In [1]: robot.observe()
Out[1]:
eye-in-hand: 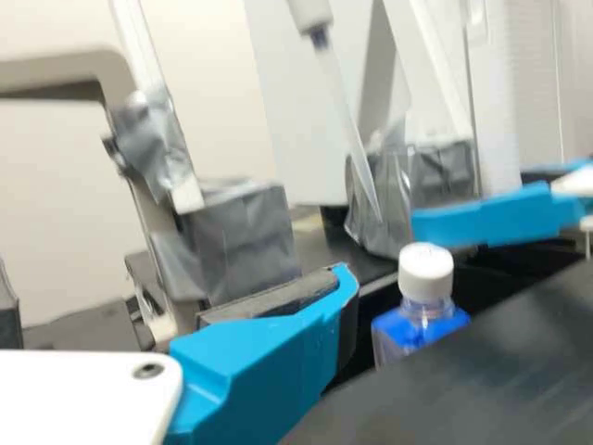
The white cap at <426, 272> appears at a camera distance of 0.29 m.
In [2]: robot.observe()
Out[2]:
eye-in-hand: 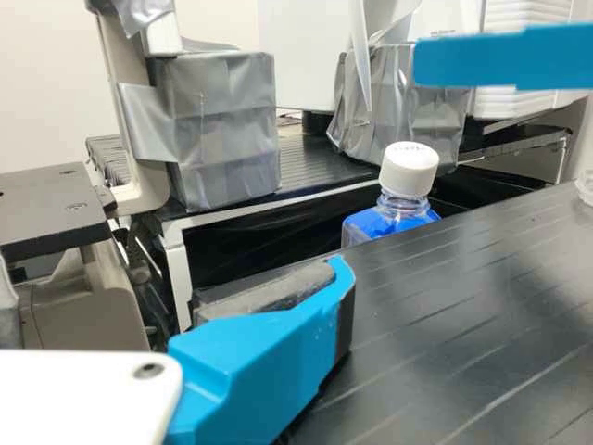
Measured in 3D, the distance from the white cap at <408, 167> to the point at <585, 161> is 0.47 m.
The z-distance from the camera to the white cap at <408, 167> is 0.27 m.
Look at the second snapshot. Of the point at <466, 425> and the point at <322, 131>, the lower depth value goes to the point at <466, 425>.
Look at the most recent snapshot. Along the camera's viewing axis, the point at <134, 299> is 0.30 m out.
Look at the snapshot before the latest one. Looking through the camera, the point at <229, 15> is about 1.13 m away.
